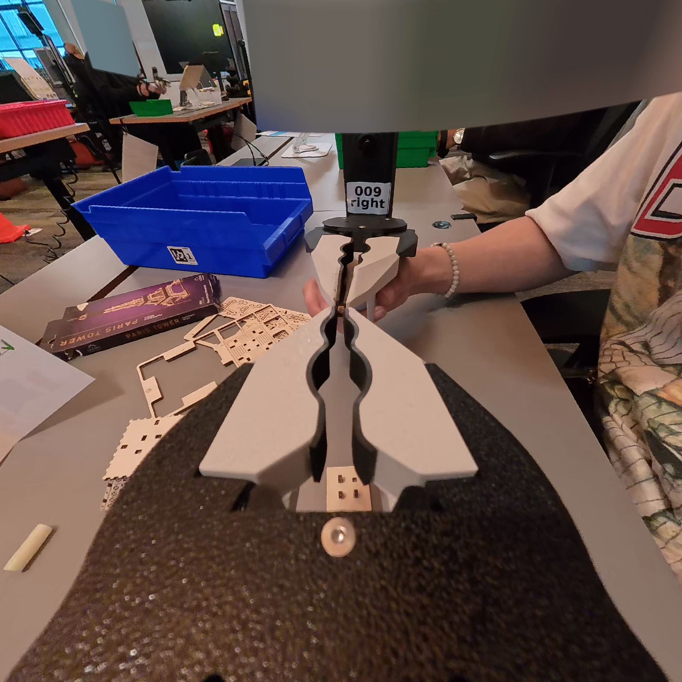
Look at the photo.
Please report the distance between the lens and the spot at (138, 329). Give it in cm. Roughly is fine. about 34 cm
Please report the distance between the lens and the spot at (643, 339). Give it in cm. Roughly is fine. about 26 cm
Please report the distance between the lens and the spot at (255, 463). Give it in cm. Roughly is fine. about 7 cm
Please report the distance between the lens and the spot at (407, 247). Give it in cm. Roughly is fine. about 20 cm
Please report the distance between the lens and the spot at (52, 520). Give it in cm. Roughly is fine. about 21 cm
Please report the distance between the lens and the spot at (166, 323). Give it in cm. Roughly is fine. about 35 cm
